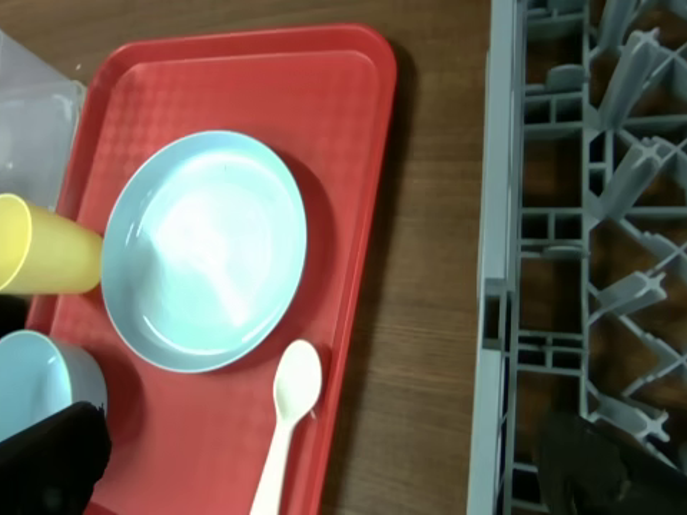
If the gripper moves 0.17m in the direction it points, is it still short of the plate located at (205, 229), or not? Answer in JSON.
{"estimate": true}

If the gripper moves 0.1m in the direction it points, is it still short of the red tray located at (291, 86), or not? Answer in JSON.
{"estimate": true}

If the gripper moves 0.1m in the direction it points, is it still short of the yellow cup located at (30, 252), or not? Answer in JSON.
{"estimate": true}

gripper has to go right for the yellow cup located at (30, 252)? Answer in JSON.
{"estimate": false}

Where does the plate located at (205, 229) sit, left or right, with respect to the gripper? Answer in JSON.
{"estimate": "left"}

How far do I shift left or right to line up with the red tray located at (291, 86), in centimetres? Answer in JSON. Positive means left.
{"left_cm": 2.3}

